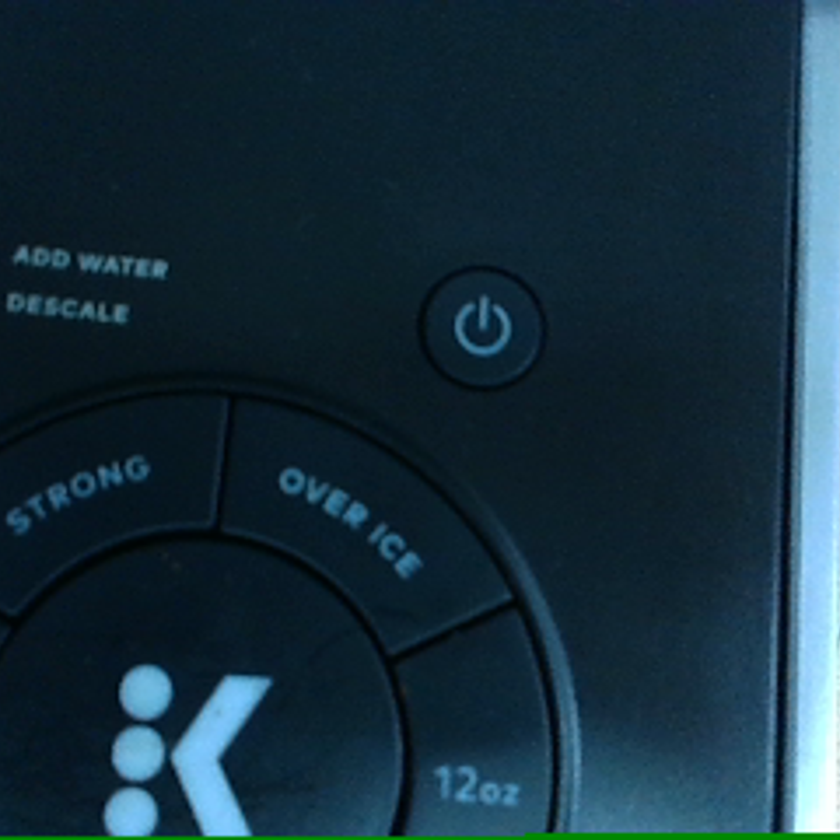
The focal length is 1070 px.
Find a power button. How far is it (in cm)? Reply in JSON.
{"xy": [481, 320], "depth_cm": 10.5}
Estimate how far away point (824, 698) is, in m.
0.102
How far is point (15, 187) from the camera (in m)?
0.106
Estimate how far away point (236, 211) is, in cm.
10.6
